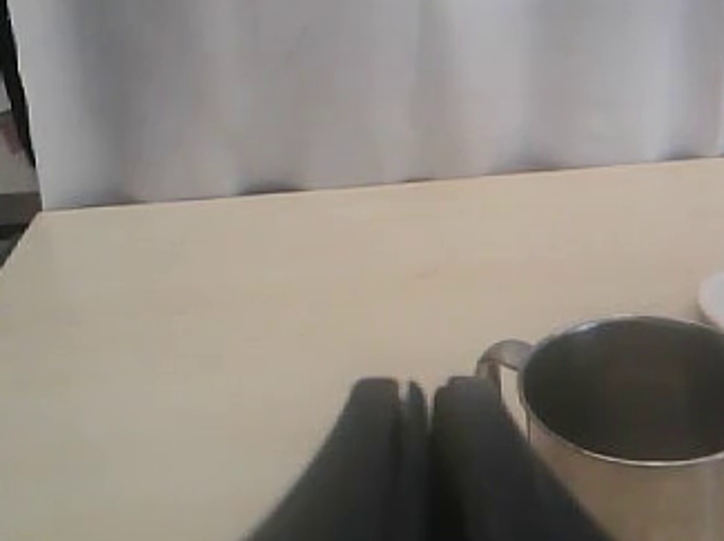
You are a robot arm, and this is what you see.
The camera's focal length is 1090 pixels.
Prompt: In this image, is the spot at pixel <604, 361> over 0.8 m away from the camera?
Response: no

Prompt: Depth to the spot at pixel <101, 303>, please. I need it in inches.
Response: roughly 23.5 in

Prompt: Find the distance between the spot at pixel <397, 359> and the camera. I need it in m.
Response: roughly 0.520 m

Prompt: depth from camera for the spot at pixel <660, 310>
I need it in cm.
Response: roughly 53.3 cm

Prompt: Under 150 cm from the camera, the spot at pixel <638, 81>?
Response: yes

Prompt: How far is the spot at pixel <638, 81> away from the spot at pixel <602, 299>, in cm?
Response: roughly 16.6 cm

